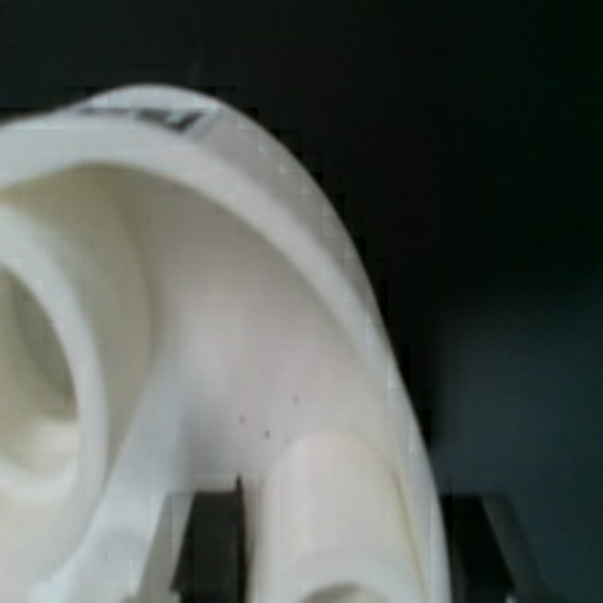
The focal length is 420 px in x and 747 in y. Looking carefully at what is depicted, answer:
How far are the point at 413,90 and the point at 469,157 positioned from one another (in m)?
0.014

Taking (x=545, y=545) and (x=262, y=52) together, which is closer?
(x=262, y=52)

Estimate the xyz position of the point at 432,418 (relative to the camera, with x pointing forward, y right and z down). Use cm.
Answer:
(9.7, 2.9, 1.6)

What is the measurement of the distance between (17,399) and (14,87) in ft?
0.108

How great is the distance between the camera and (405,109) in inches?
3.29

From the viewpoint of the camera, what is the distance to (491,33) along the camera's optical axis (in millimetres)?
82

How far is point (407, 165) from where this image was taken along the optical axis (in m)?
0.086

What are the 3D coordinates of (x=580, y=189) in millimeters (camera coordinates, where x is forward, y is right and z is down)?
(88, 57, -12)

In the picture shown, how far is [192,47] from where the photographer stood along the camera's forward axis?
0.080 m

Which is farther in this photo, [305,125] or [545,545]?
[545,545]

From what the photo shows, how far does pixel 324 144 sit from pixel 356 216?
0.43 inches

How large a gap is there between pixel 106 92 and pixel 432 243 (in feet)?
0.219

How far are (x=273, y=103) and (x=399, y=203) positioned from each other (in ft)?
0.092

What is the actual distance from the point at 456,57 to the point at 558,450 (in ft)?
0.192

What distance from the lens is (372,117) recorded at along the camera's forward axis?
0.275 ft

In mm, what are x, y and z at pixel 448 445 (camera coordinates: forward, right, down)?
(99, 33, 19)

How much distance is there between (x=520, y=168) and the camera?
0.087 m

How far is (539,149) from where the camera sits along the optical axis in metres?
0.086

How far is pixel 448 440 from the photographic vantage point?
9.9cm

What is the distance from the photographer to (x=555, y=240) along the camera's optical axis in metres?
0.090
